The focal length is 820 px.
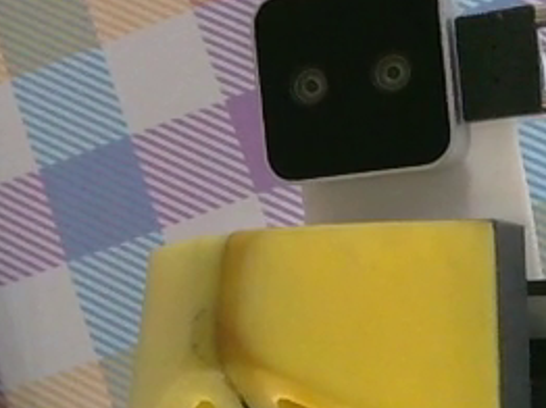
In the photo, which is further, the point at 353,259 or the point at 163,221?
the point at 163,221

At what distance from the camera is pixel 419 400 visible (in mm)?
86

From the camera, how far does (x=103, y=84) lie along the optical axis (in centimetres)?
73.0

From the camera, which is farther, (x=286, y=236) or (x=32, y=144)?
(x=32, y=144)

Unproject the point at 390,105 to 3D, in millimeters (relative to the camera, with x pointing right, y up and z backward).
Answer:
(25, 21, -175)

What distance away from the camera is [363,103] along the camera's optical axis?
0.177 m

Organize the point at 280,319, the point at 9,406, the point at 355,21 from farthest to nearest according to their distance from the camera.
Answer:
the point at 9,406, the point at 355,21, the point at 280,319

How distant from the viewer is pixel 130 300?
2.288 feet

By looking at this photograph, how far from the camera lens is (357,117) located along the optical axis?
177 mm

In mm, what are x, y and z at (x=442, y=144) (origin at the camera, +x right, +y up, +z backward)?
(35, 12, -172)

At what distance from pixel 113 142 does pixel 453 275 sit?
25.59 inches

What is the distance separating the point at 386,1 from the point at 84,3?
2.016 feet

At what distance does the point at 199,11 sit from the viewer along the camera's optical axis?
734mm

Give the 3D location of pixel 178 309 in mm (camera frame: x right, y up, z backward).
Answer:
(-11, -12, -94)

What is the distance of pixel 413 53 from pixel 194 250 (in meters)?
0.096

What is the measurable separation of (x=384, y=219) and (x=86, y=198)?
567mm

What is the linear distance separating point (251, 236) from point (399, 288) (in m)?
0.018

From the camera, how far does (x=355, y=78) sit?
0.178 m

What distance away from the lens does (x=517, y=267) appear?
110mm

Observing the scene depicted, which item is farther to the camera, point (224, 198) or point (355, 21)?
point (224, 198)

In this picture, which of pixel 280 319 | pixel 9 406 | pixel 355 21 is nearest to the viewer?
pixel 280 319

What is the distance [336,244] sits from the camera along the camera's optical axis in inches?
3.51

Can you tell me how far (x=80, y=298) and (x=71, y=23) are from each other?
247 millimetres
